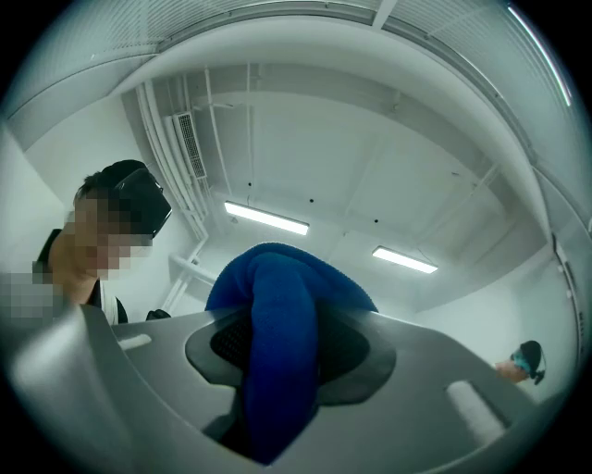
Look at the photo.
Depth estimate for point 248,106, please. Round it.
125 cm.
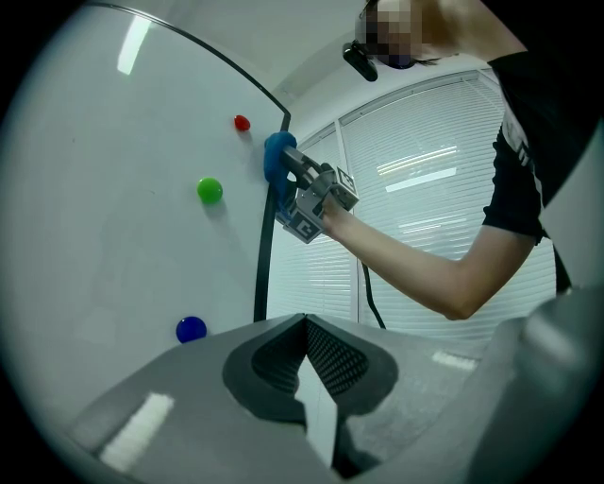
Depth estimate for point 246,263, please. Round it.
17 cm.
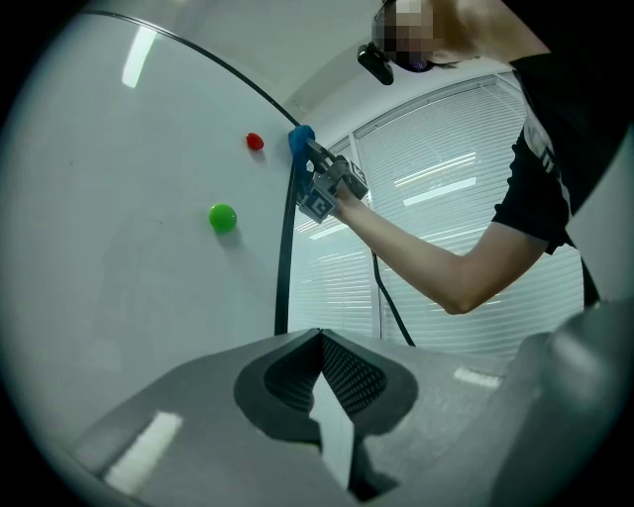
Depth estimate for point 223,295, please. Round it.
14 cm.
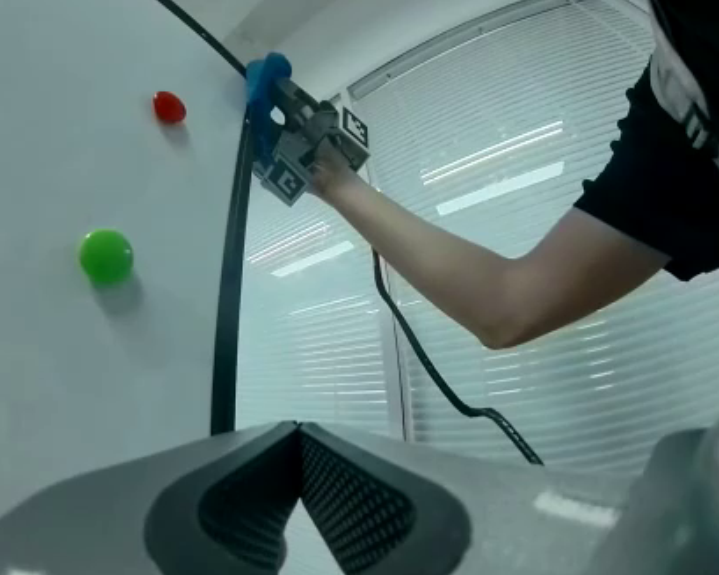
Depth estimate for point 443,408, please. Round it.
51 cm.
